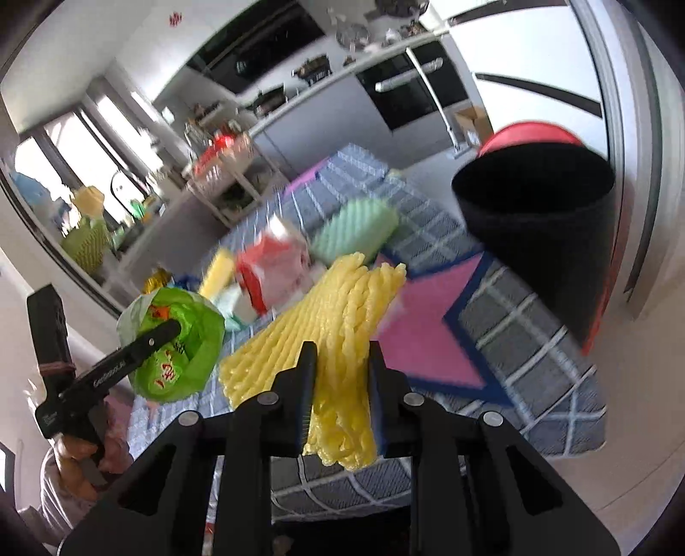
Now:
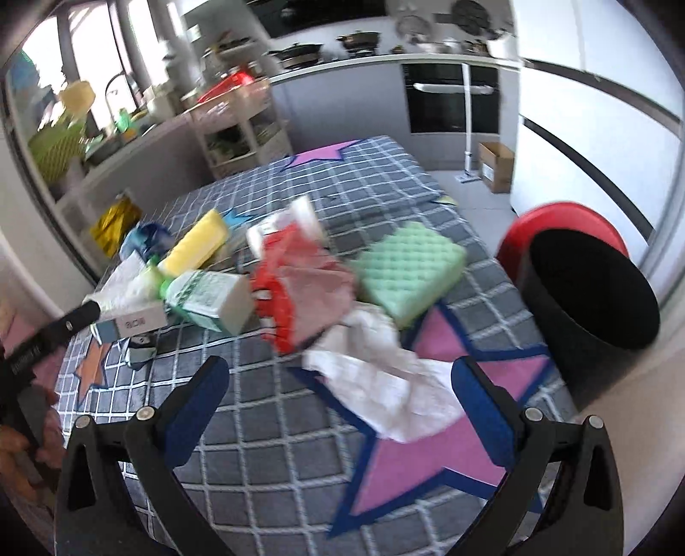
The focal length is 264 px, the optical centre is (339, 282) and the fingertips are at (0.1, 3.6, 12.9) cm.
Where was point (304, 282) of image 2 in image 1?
[271, 267]
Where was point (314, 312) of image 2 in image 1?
[278, 282]
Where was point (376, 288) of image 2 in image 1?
[324, 254]
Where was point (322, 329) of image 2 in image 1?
[284, 290]
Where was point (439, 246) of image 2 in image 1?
[368, 207]
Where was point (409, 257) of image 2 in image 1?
[347, 224]
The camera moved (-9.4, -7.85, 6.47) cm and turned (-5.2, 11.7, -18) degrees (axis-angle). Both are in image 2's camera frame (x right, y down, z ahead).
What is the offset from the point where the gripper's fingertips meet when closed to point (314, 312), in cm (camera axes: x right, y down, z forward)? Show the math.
Same point in image 1: (278, 282)
Lens distortion: small
Without the rotation = (278, 282) rotated by (5.2, -11.7, 18) degrees = (225, 228)
Disparity in x = 225 - 314 = -89 px
Pixels from centre = 225 - 339 = -114 px
Depth = (focal length * move right - pixels from centre * move ahead) / disparity = (264 * (-9.4) - (-114) * 6.47) / (-89) = (-2481.6 - (-737.58)) / (-89) = -1744.02 / (-89) = 19.6 cm
Right of the camera = (x - centre x) * depth / focal length = (314 - 339) * 19.6 / 264 = -1.9 cm
Down from the camera = (y - centre y) * depth / focal length = (312 - 282) * 19.6 / 264 = 2.2 cm
Offset = (right, down, depth) - fingertips = (-1.9, 2.2, 19.6) - (0.1, 3.6, 12.9) = (-2.0, -1.4, 6.7) cm
Between the fingers? no
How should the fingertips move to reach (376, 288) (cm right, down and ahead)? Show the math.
Same point in image 1: (324, 254)
Lens distortion: small
Without the rotation = (324, 254) rotated by (5.2, -11.7, 18) degrees = (283, 216)
Disparity in x = 283 - 376 = -93 px
Pixels from centre = 283 - 339 = -56 px
Depth = (focal length * move right - pixels from centre * move ahead) / disparity = (264 * (-9.4) - (-56) * 6.47) / (-93) = (-2481.6 - (-362.32)) / (-93) = -2119.28 / (-93) = 22.8 cm
Right of the camera = (x - centre x) * depth / focal length = (376 - 339) * 22.8 / 264 = 3.2 cm
Down from the camera = (y - centre y) * depth / focal length = (288 - 282) * 22.8 / 264 = 0.5 cm
Offset = (right, down, depth) - fingertips = (3.2, 0.5, 22.8) - (0.1, 3.6, 12.9) = (3.1, -3.1, 9.9) cm
Between the fingers? no
